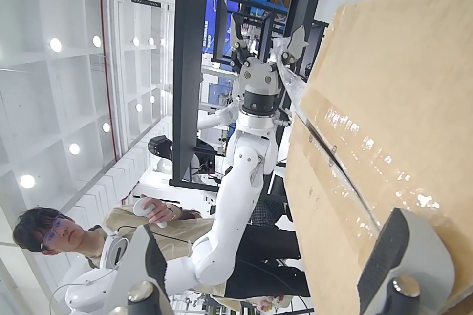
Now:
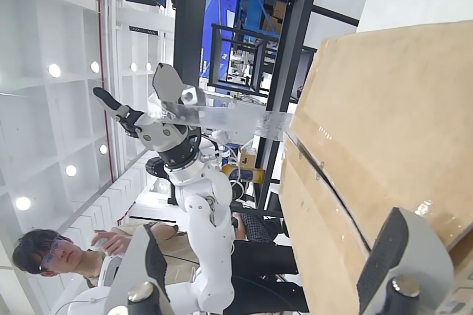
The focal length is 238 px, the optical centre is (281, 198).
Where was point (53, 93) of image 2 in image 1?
[54, 68]
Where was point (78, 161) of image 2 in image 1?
[81, 139]
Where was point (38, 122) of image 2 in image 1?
[41, 99]
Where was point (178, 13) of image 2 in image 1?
out of view
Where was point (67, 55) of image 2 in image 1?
[68, 29]
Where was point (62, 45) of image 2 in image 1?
[63, 18]
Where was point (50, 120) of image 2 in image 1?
[52, 97]
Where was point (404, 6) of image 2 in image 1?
out of view
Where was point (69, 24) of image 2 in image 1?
out of view
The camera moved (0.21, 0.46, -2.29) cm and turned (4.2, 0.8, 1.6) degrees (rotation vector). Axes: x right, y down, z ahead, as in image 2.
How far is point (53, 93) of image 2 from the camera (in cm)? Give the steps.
In image 1: (54, 68)
Lens distortion: too large to triangulate
Depth ≈ 357.3 cm
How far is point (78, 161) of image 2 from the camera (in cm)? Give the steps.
In image 1: (81, 139)
Lens distortion: too large to triangulate
Depth ≈ 429.5 cm
